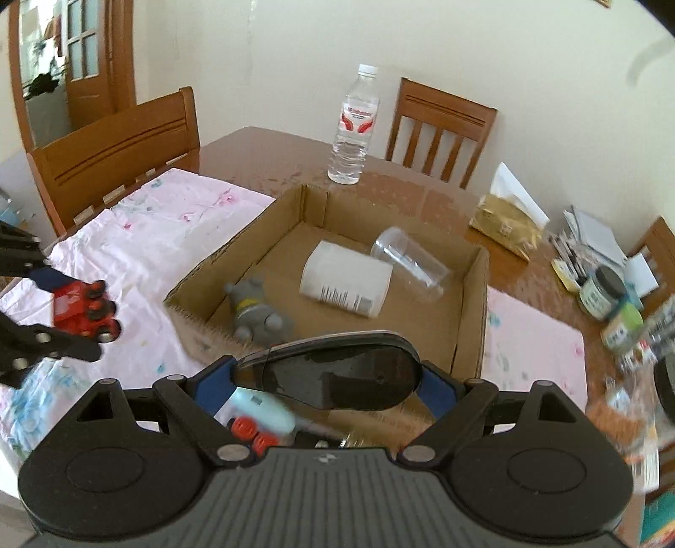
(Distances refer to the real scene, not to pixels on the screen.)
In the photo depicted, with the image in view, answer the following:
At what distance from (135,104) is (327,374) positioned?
2.17 meters

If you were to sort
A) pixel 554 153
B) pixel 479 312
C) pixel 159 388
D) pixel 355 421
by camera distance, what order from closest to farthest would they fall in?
pixel 159 388 < pixel 355 421 < pixel 479 312 < pixel 554 153

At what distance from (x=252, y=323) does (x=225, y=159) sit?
0.45 metres

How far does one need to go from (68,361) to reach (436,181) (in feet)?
2.34

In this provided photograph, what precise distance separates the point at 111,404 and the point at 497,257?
1.756 ft

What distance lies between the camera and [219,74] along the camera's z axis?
1.26 meters

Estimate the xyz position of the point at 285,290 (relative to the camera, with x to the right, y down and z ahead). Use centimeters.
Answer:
(-4.4, 0.1, 33.3)

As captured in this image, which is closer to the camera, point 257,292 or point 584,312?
point 257,292

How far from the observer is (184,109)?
0.55 m

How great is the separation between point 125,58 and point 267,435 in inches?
83.37

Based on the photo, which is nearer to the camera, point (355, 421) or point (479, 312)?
point (355, 421)

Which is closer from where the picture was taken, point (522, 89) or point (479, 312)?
point (479, 312)

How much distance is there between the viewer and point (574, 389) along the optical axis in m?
0.30

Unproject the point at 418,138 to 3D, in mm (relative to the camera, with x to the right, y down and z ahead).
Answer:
(361, -599, 1104)

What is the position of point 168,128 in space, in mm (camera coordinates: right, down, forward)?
(-341, -347, 550)

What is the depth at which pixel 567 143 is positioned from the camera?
879 millimetres

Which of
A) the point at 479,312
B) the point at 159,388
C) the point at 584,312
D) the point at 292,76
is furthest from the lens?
the point at 292,76

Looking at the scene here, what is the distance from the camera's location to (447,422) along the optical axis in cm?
6.7

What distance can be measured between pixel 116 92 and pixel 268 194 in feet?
6.07

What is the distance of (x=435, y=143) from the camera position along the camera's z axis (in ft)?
3.58

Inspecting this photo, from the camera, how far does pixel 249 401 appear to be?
21.5 cm

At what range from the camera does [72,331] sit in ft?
0.49

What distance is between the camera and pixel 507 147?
3.338ft
